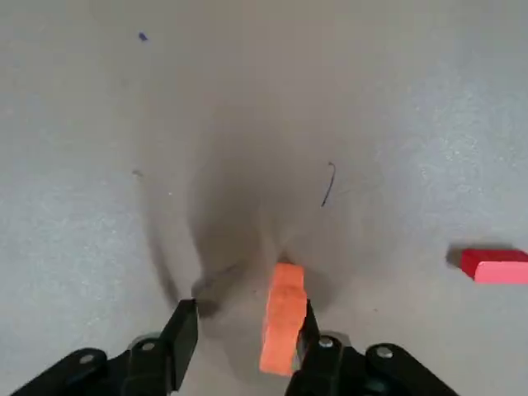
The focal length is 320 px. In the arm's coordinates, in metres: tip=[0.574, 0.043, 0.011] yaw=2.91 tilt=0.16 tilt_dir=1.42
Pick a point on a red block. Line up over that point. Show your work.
Red block: at (503, 267)
Where the gripper would land: (248, 303)
Gap right in the image ≈ 0.120 m
Gap up in the image ≈ 0.022 m
Image right, in the arm's axes = (cos(yaw), sin(yaw)) = (cos(2.91), sin(2.91)) = (-0.973, 0.230)
Image up, in the arm's axes = (-sin(yaw), cos(yaw)) = (-0.230, -0.973)
Move = gap right × image right + gap up × image up = 0.120 × (-0.973, 0.230) + 0.022 × (-0.230, -0.973) = (-0.122, 0.006) m
New position = tip + move = (0.574, 0.043) + (-0.122, 0.006) = (0.452, 0.049) m
Distance to move = √((-0.122)² + 0.006²) = 0.122 m
Already lined up (within 0.02 m)? 0.122 ≥ 0.02, so no
